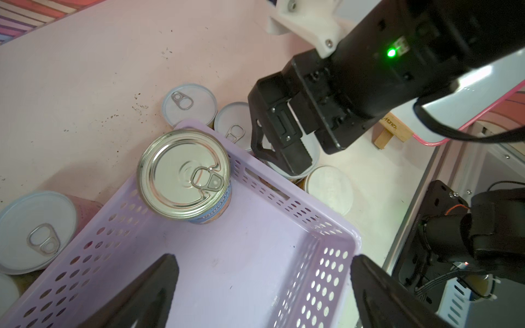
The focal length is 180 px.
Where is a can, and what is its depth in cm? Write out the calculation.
Pixel: (183, 170)
Edges: (137, 176), (229, 176)
Apparent span = 229 - 137 = 92 px
True span ≈ 8.5 cm
Depth = focal length · true span / apparent span = 180 · 8.5 / 92 = 16.6 cm
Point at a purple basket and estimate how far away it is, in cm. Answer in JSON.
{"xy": [265, 262], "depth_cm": 26.1}
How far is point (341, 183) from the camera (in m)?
0.24
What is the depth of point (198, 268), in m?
0.25
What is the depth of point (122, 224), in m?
0.22
